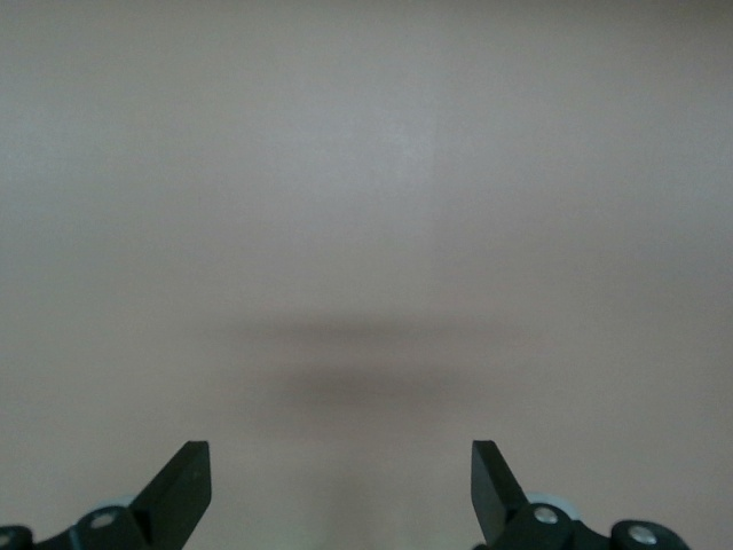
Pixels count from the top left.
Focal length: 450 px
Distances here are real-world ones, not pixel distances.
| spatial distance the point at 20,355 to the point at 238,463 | 34.9 centimeters |
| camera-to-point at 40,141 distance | 58.4 centimeters |
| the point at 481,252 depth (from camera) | 59.9 centimeters |
